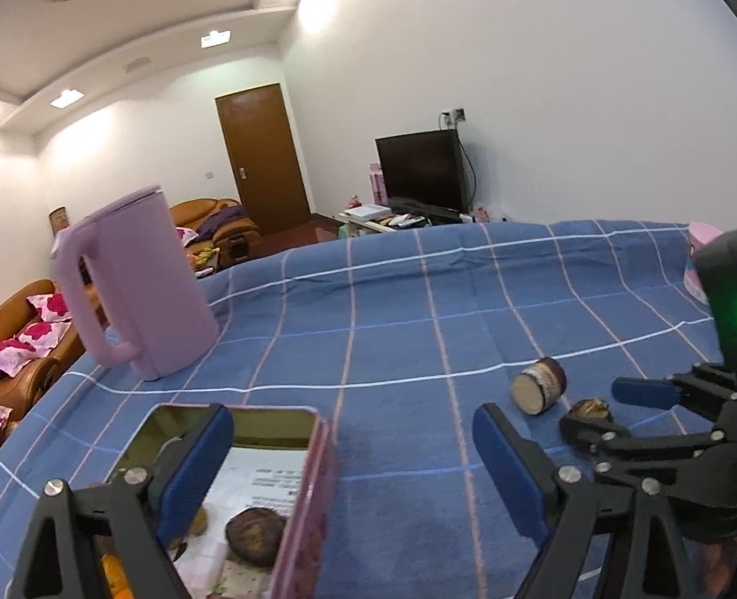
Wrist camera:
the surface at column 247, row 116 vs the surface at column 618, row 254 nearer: The surface at column 618, row 254
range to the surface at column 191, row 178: 3.5 metres
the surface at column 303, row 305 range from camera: 0.4 metres
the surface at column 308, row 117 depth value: 3.4 metres
